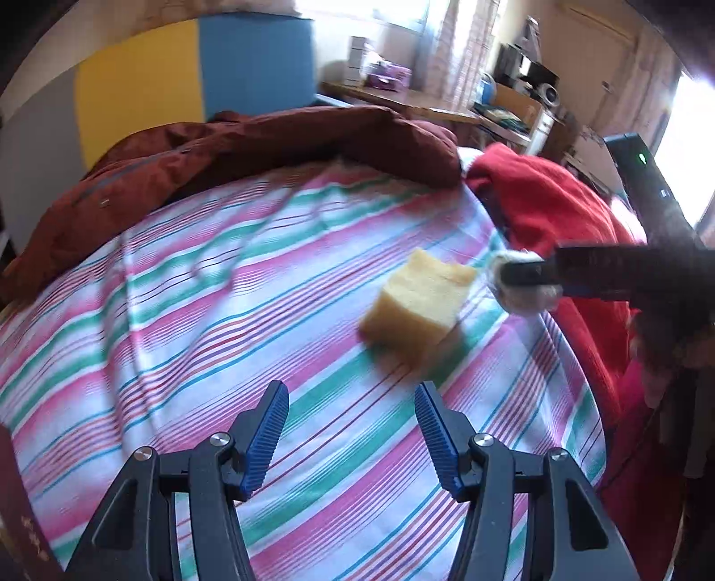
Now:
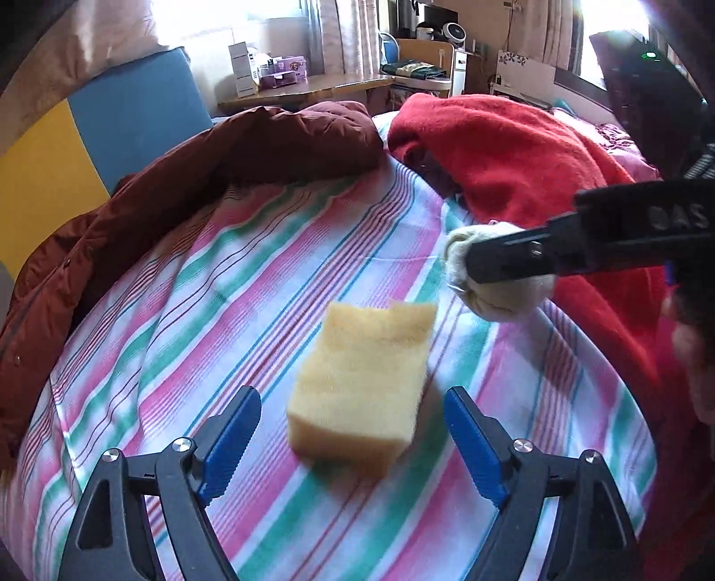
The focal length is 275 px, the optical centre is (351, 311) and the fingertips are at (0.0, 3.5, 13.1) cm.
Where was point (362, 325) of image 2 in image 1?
[434, 266]
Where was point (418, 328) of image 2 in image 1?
[465, 279]
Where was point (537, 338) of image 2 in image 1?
[533, 331]
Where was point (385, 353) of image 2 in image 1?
[443, 284]
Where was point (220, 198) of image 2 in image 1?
[330, 161]
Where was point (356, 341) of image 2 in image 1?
[428, 272]
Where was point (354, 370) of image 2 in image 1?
[424, 285]
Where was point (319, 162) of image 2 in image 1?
[412, 167]
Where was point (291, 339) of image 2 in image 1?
[372, 268]
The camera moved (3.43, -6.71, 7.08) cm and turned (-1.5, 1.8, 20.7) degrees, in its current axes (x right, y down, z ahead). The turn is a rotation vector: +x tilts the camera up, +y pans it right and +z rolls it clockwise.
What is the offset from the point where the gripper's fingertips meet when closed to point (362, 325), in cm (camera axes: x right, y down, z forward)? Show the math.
Same point in image 1: (434, 266)
Lens distortion: small
Without the rotation = (434, 266) rotated by (1.5, -1.8, -20.7) degrees = (403, 234)
Parallax in y = 234 - 325 = -91 px
Pixels from centre = 234 - 311 = -77 px
Depth = (focal length · move down - pixels from centre · move ahead) / parallax = (275 · (-6.71) - (-77) · 7.08) / (-91) = (-1845.25 - (-545.16)) / (-91) = -1300.09 / (-91) = 14.3 cm
Right of the camera = (x - centre x) · depth / focal length = (362 - 351) · 14.3 / 275 = 0.6 cm
Down from the camera = (y - centre y) · depth / focal length = (325 - 311) · 14.3 / 275 = 0.7 cm
From the fingertips = (right, down, depth) - fingertips = (0.6, 0.7, 14.3) - (0.0, 3.5, 13.1) = (0.6, -2.8, 1.2) cm
Between the fingers? no
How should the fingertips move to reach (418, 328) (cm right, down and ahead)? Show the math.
Same point in image 1: (465, 279)
Lens distortion: too large to triangulate
Depth by eye ≈ 13.0 cm
Right of the camera = (x - centre x) · depth / focal length = (418 - 351) · 13.0 / 275 = 3.2 cm
Down from the camera = (y - centre y) · depth / focal length = (328 - 311) · 13.0 / 275 = 0.8 cm
From the fingertips = (right, down, depth) - fingertips = (3.2, 0.8, 13.0) - (0.0, 3.5, 13.1) = (3.2, -2.7, -0.1) cm
Between the fingers? no
